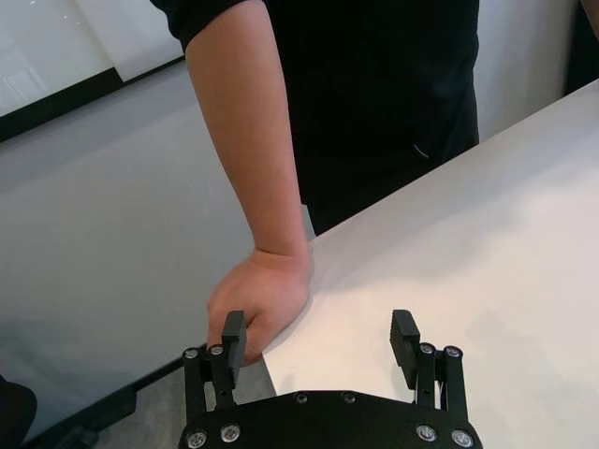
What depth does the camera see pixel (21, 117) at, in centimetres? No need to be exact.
99
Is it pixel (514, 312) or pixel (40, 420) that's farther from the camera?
pixel (40, 420)
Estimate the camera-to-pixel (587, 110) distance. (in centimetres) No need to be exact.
40
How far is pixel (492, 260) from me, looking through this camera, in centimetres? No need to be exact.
28
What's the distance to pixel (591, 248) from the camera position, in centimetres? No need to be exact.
26
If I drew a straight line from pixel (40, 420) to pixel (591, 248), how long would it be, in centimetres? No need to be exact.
178
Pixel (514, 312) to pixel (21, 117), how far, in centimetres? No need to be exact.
121
